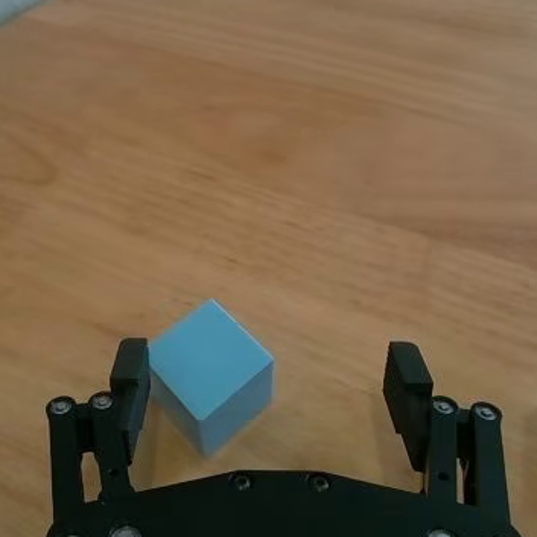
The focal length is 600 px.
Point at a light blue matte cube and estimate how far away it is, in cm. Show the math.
Pixel: (212, 368)
Opposite edges: (170, 328), (250, 420)
Size in pixels = sqrt((250 - 170)^2 + (420 - 328)^2) = 122 px
True size: about 3.9 cm
Distance from the camera = focal length * true size / size in pixels = 600 * 3.9 / 122 = 19.2 cm
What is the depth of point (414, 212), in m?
0.254
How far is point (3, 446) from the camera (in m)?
0.193
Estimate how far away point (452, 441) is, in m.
0.132
